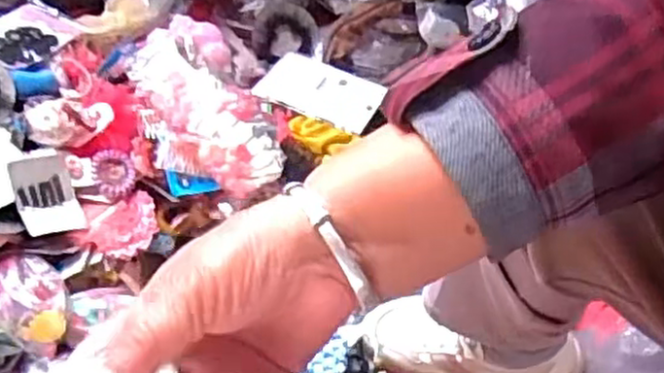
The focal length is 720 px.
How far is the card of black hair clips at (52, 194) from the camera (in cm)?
76.6
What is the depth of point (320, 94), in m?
0.876
